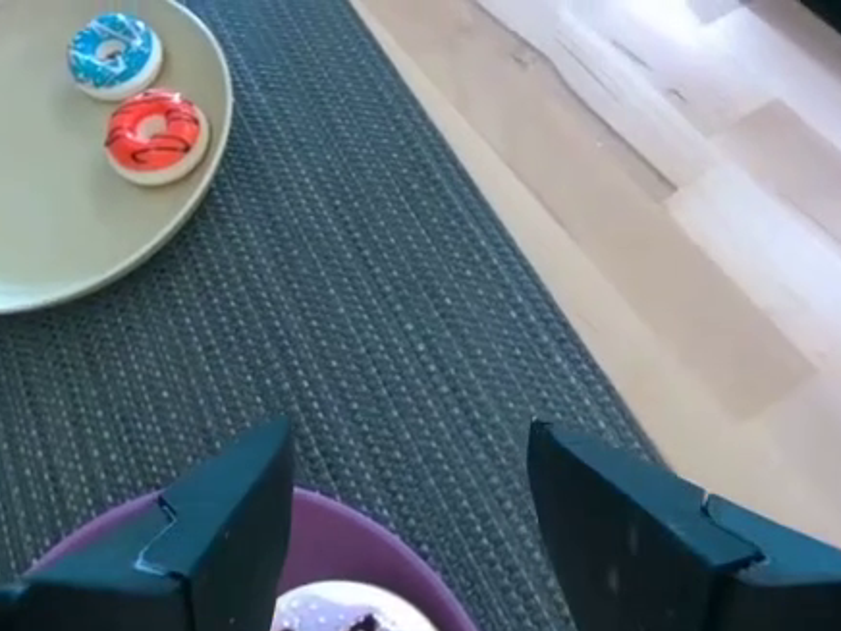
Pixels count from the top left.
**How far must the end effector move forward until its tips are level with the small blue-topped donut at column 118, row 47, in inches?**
10.2

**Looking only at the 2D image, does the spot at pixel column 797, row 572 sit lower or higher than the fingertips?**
lower

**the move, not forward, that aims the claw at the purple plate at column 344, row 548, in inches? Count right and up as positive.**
[-0.7, -3.4]

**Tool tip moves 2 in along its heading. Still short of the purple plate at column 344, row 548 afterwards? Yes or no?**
yes

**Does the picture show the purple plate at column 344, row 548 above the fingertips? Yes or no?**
no

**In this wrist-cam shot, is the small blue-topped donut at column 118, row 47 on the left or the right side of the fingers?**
left

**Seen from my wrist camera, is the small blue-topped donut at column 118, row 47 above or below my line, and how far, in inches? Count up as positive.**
3.4

